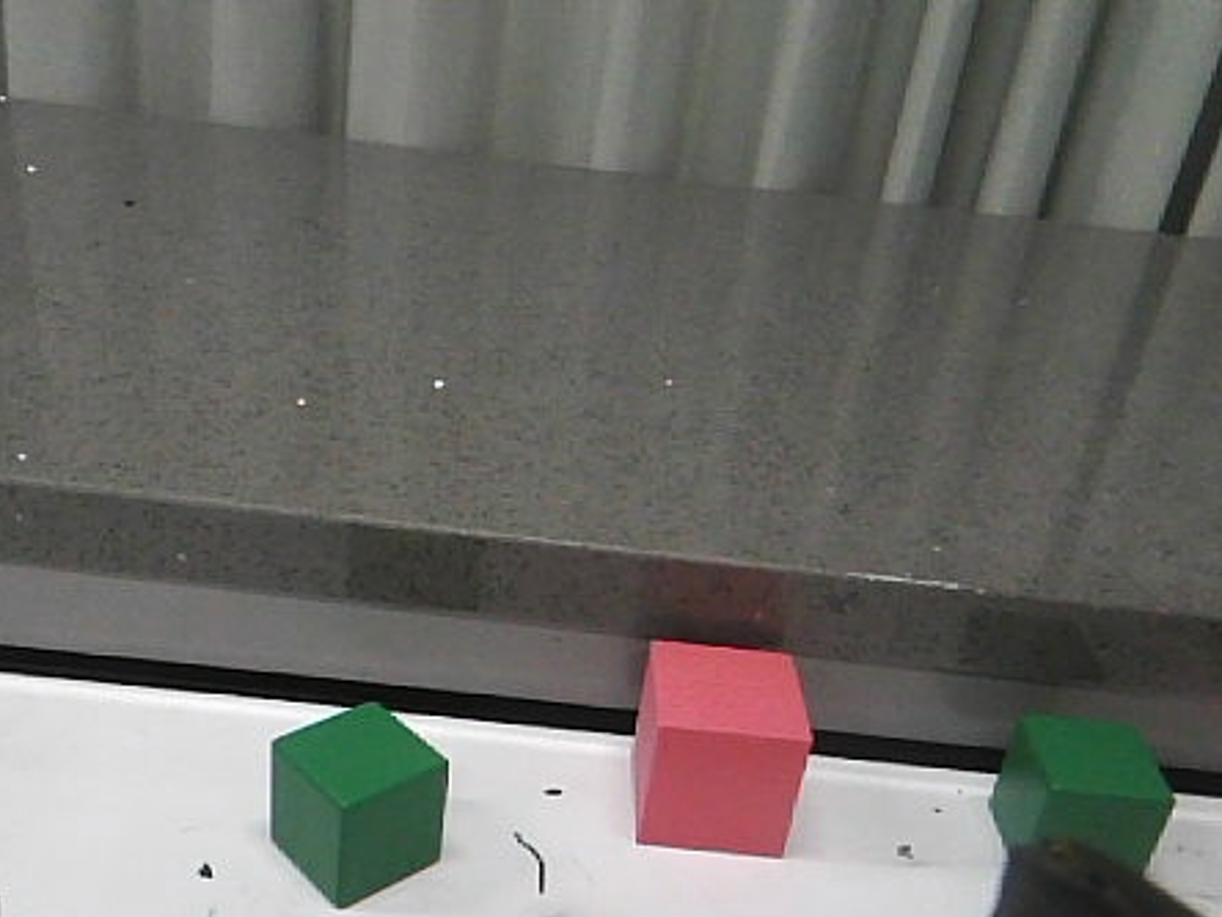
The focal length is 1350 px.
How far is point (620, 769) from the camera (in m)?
0.579
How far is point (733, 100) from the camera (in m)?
1.091
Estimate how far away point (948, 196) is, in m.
1.121
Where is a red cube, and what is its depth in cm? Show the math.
Position in the image: (722, 744)
Opposite edges: (713, 850), (733, 647)
Span in pixels = sqrt((733 - 713)^2 + (850 - 647)^2) = 204 px
Physical span ≈ 8.2 cm
Depth = focal length * physical span / span in pixels = 1350 * 8.2 / 204 = 54.3 cm
